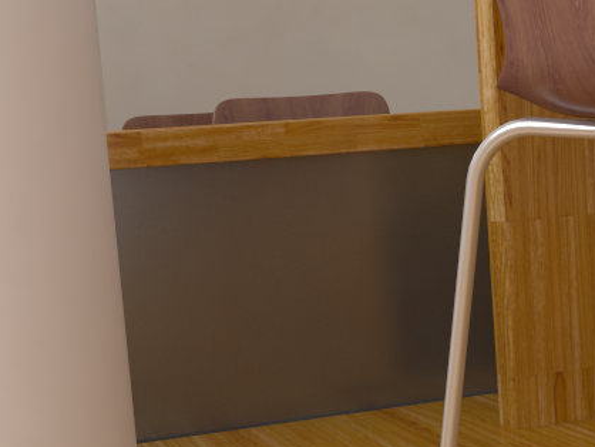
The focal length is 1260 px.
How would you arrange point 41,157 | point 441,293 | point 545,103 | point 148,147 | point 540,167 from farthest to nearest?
1. point 441,293
2. point 148,147
3. point 540,167
4. point 41,157
5. point 545,103

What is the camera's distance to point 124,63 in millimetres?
12553

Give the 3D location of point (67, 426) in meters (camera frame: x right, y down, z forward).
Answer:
(-0.19, 0.17, 1.04)

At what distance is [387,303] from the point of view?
177cm

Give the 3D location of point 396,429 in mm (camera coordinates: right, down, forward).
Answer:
(128, 267, 1622)

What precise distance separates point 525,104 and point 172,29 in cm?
1136

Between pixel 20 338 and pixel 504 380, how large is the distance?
0.76 metres

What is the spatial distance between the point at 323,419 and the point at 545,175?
1.50 feet

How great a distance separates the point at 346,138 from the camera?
174 centimetres

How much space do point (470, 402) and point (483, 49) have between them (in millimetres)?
505

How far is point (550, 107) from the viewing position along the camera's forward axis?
32.3 inches

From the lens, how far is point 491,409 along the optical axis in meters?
1.70

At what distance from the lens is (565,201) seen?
5.15ft

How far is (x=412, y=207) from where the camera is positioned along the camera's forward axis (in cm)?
178

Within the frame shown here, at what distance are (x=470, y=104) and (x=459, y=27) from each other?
2.67 feet

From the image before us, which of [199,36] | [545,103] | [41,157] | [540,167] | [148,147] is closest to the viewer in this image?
[545,103]

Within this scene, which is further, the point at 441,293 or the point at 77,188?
the point at 441,293

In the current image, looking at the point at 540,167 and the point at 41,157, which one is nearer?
the point at 41,157

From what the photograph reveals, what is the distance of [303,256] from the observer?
68.4 inches

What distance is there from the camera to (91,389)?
42.0 inches

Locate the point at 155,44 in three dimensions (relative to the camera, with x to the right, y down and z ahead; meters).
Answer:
(-1.38, -1.74, 12.64)

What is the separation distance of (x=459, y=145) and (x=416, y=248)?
158 mm

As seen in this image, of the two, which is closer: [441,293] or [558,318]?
[558,318]
